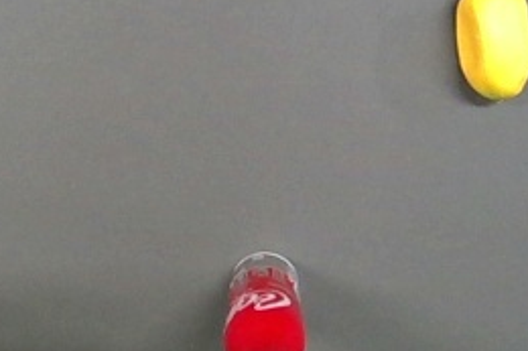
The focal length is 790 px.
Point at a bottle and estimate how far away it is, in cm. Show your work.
Position in the image: (265, 341)
Endpoints: (224, 336), (303, 336)
Size in the image = 303 - 224 = 79 px
Real size: about 4.8 cm
Depth = focal length * real size / size in the image = 790 * 4.8 / 79 = 48.0 cm
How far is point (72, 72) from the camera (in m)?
0.58
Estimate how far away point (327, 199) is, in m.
0.59
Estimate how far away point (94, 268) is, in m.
0.60
